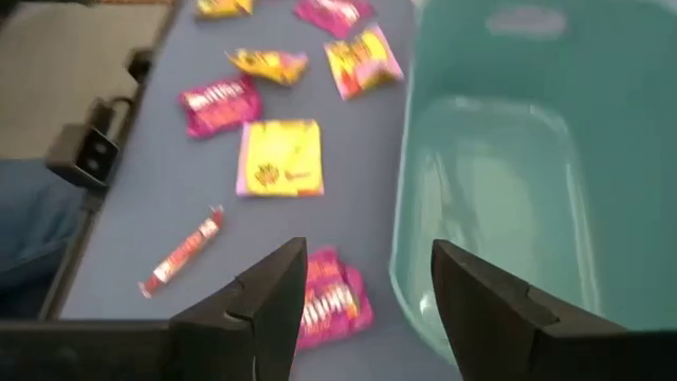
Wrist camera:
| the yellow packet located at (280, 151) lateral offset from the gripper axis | Left 6.9 cm. |
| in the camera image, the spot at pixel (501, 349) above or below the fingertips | Below. |
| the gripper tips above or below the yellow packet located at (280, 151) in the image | Below. |
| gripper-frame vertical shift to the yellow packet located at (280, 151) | Down 2.5 cm. |
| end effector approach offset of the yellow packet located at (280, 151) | 22.9 cm. |
